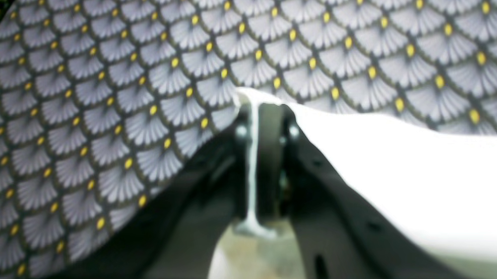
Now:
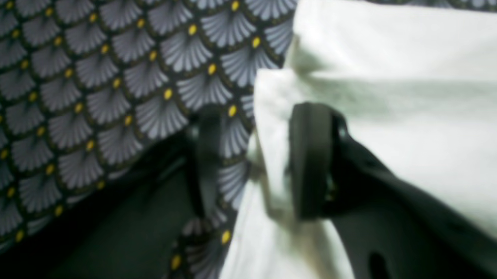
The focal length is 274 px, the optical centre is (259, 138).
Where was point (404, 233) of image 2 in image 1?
on the gripper
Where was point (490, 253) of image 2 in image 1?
on the gripper
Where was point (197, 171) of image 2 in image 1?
on the gripper
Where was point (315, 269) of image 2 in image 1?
out of view
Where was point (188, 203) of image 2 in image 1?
on the gripper
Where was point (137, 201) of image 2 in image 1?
on the gripper
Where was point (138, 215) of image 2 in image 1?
on the gripper
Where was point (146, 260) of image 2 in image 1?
on the gripper
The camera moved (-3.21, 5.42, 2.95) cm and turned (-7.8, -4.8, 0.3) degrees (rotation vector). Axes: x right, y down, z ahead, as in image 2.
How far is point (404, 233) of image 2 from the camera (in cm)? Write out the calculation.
In image 1: it moves with the camera, so can't triangulate
Depth by eye: about 6.2 cm
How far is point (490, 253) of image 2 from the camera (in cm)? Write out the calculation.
In image 1: it moves with the camera, so can't triangulate
Depth by eye: about 4.9 cm
